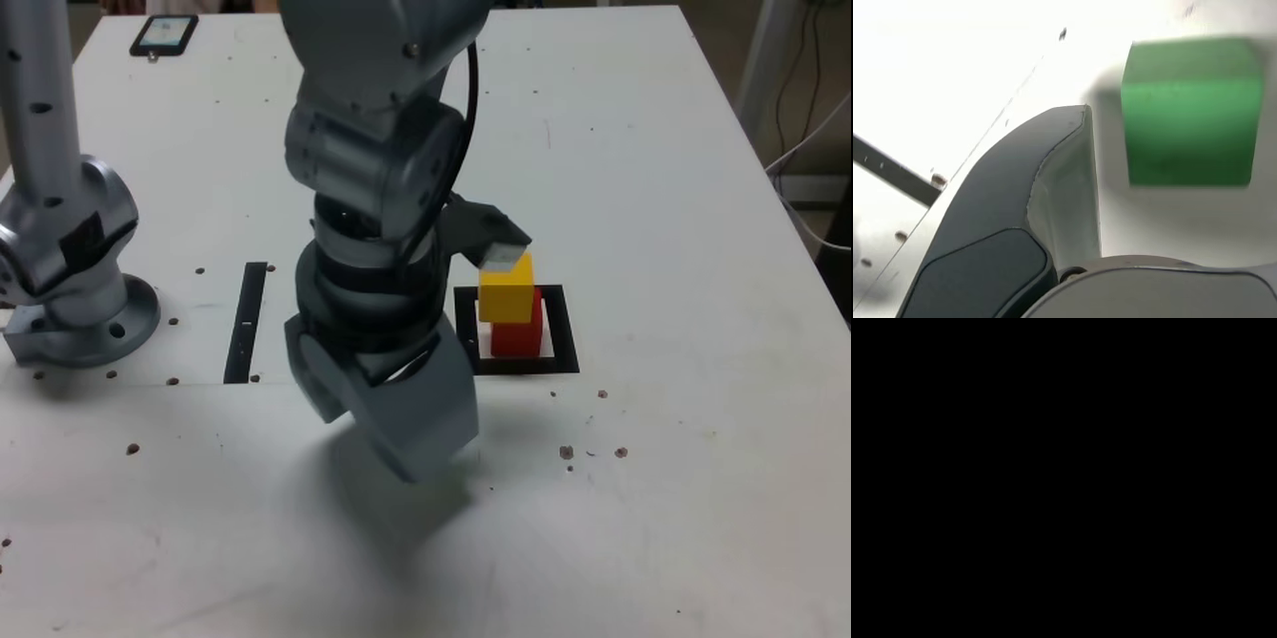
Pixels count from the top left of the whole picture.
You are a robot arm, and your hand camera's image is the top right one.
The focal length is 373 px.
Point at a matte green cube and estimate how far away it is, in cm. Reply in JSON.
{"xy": [1191, 113], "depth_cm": 11.0}
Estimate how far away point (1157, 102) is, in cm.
11.1
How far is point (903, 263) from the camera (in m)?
0.255
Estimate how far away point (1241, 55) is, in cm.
12.0
